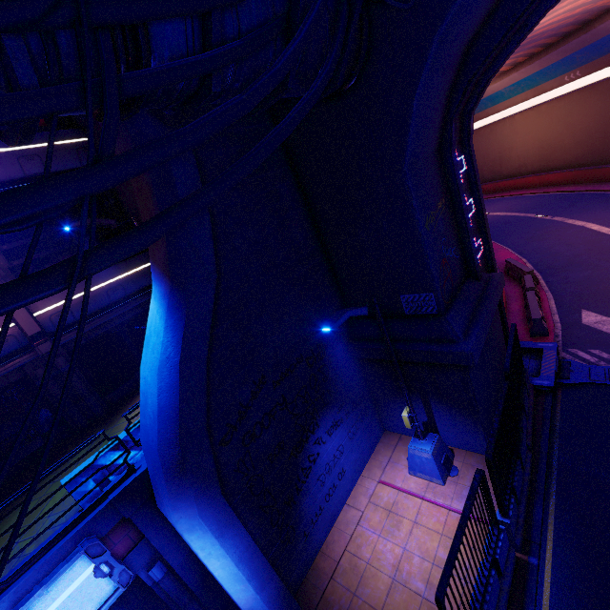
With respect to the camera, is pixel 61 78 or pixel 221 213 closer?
pixel 61 78

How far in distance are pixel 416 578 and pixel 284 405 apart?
16.0 ft

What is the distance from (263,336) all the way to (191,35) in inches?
216

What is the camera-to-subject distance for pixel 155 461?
18.7 feet

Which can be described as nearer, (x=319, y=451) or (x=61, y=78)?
(x=61, y=78)

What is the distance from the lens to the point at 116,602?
7023mm

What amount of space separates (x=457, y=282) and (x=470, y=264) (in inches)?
40.3

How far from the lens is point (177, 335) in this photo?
566cm

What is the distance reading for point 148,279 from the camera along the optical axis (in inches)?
477

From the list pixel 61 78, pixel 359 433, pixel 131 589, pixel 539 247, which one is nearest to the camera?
pixel 61 78

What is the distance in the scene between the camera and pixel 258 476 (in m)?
7.05

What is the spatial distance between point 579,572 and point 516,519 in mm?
1257

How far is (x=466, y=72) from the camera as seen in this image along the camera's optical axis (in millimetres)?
7301

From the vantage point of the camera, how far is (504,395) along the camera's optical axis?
7094mm

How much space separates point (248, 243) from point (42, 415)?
9.86m

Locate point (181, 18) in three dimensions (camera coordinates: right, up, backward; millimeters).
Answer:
(-1308, 3035, -3232)

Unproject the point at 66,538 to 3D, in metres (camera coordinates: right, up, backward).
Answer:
(-4.54, -4.45, -5.80)

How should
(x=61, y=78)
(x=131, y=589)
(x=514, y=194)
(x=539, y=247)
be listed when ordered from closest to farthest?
(x=61, y=78) → (x=131, y=589) → (x=539, y=247) → (x=514, y=194)

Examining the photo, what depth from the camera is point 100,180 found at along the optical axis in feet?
7.03

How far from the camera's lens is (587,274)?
15.3 m

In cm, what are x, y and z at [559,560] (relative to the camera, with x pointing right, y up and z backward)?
(543, -545, -650)

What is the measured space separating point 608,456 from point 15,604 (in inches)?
517
